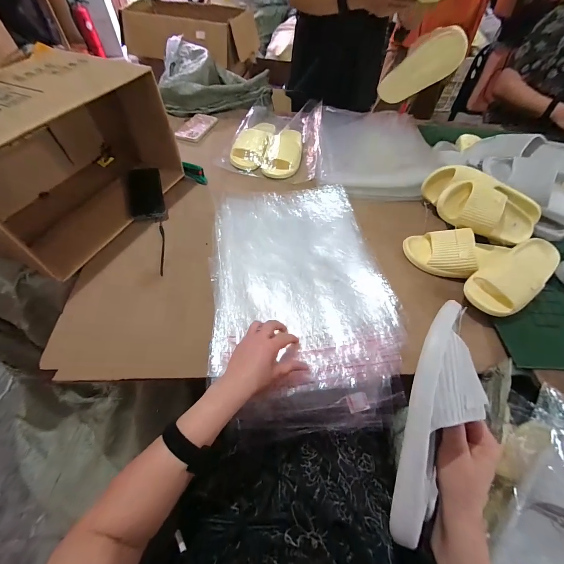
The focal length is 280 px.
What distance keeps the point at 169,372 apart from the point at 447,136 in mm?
1162

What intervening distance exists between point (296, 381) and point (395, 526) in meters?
0.227

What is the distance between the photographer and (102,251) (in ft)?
2.016

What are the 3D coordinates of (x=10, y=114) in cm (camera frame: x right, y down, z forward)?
(-45.4, -28.0, 46.3)

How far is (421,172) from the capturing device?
814 mm

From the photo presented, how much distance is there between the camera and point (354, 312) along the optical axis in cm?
53.6

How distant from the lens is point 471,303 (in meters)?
0.567

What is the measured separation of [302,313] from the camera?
0.536m

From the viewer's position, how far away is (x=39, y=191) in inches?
28.28

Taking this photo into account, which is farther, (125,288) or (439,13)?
(439,13)

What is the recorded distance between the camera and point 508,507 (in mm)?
392

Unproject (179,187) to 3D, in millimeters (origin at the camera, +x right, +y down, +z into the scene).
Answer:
(-273, -249, 733)

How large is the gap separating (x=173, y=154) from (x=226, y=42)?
65.57 inches

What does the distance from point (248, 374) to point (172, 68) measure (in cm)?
141.5

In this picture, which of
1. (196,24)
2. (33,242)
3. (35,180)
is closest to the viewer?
(33,242)

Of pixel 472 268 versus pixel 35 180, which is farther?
pixel 35 180

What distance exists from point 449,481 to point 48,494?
1.093 metres

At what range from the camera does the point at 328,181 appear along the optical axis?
0.771m

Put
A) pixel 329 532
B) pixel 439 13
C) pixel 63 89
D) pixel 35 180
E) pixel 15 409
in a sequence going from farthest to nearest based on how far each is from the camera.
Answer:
1. pixel 439 13
2. pixel 15 409
3. pixel 35 180
4. pixel 63 89
5. pixel 329 532

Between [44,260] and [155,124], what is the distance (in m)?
0.415

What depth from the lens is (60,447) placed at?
0.889 meters

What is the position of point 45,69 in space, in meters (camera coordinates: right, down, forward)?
(-0.489, -0.438, 0.571)

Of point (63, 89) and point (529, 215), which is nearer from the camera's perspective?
point (63, 89)
